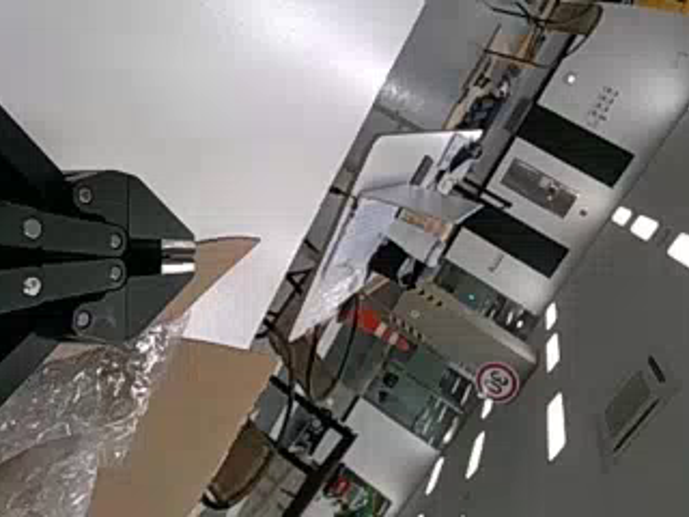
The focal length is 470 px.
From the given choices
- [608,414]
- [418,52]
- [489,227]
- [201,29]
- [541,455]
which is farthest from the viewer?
[489,227]

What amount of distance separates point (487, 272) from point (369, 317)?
5825mm

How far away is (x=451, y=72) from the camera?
365.6cm

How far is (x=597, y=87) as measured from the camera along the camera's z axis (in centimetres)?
858.3

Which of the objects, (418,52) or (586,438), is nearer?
(418,52)

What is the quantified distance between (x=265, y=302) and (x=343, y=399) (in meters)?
8.874

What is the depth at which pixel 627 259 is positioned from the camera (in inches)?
254.08

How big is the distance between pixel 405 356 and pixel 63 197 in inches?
425.49

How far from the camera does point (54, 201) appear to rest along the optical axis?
13.7 centimetres

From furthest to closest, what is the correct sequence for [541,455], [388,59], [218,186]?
[541,455]
[388,59]
[218,186]

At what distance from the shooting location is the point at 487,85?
4.640 meters

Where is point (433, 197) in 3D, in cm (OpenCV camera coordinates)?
(25.4, -17.3, 129.9)

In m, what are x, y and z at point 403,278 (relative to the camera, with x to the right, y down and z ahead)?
(0.212, 0.072, 1.644)

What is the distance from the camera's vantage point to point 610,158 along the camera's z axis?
880.8 centimetres

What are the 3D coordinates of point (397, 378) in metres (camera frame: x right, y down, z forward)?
(1.185, 2.653, 10.284)

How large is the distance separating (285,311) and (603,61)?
9.190m

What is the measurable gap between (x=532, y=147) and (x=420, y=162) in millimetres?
8978

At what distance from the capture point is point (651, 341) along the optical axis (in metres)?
4.204

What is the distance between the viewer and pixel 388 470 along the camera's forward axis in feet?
29.762

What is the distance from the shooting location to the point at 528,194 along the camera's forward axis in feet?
31.387

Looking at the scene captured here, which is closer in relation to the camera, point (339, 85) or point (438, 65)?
point (339, 85)

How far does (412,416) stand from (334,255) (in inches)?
373.21

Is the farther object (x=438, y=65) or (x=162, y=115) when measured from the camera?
(x=438, y=65)
